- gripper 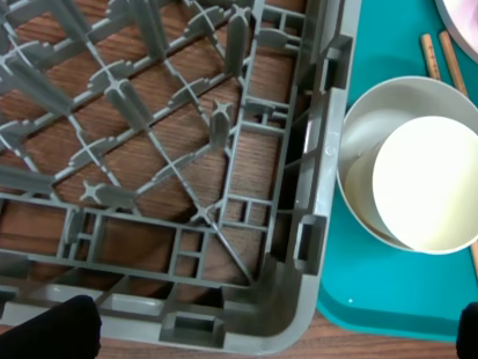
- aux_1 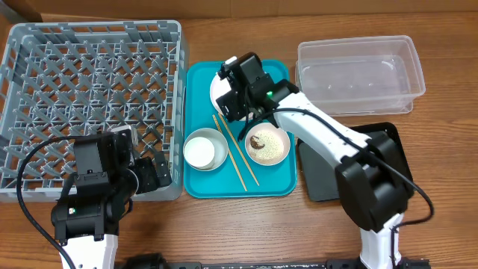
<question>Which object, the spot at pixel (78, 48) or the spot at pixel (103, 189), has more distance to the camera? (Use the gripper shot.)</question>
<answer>the spot at pixel (78, 48)</answer>
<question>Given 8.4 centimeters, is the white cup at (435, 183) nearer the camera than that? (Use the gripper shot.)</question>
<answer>no</answer>
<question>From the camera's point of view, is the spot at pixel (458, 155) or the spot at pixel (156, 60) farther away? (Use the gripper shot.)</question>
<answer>the spot at pixel (156, 60)</answer>
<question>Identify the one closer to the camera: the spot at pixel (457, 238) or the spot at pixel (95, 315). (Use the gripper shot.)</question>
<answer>the spot at pixel (95, 315)</answer>
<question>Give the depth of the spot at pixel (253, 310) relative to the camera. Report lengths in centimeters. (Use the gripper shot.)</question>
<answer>21.2 centimeters</answer>
